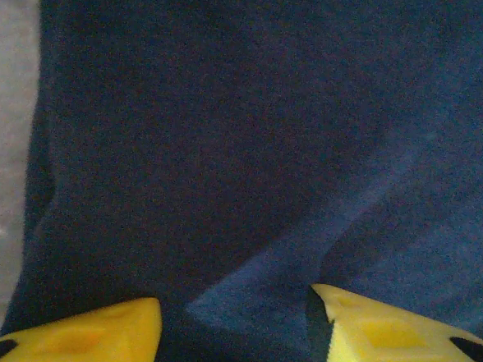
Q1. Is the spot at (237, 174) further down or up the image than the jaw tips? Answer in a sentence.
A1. In the image, the spot at (237, 174) appears further up.

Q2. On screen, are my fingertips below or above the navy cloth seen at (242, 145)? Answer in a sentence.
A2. The fingertips appear below the navy cloth seen at (242, 145) in the shot.

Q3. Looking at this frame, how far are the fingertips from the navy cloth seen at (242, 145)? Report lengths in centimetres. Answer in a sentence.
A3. The straight-line distance between the gripper tips and the navy cloth seen at (242, 145) is 4.6 cm.

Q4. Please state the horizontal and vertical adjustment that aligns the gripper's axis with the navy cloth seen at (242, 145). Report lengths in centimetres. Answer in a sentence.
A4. Aligning the claw with the navy cloth seen at (242, 145) in the gripper's frame takes 0.3 cm right and 4.4 cm up.

